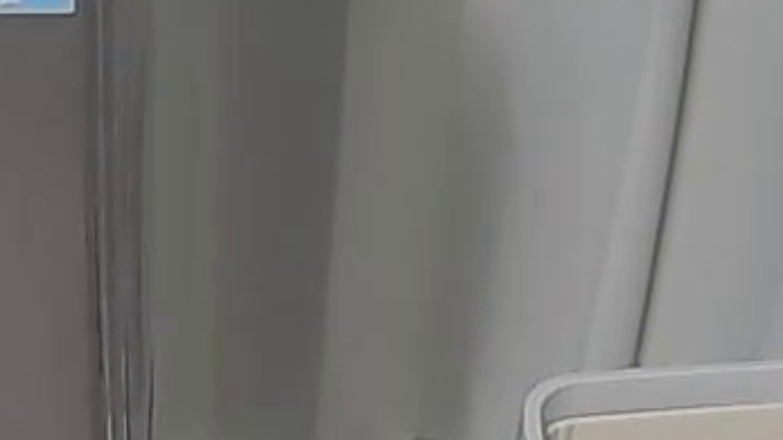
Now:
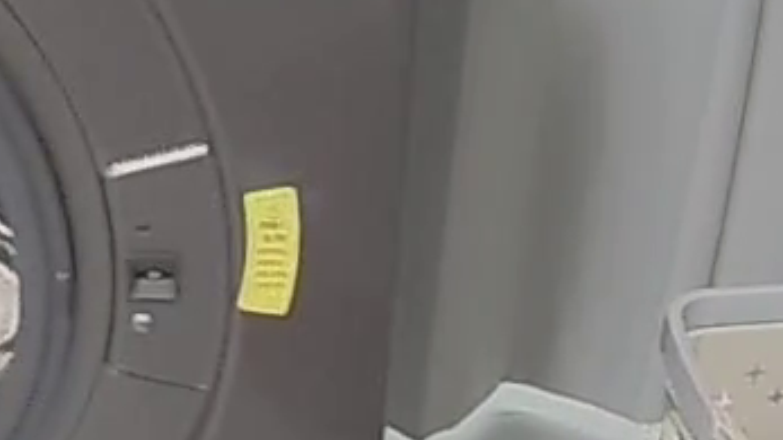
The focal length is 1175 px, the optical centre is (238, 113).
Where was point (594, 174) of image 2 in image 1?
[502, 217]
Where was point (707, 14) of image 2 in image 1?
[622, 43]
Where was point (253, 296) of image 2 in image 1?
out of view
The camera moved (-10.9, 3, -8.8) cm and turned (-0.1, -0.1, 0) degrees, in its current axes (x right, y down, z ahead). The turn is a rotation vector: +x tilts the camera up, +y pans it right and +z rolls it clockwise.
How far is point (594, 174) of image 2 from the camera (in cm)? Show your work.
Match in image 1: (502, 217)
Lens distortion: too large to triangulate
Depth ~ 110.7 cm
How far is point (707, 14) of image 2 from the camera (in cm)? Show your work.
Match in image 1: (622, 43)
Lens distortion: too large to triangulate
Depth ~ 101.0 cm
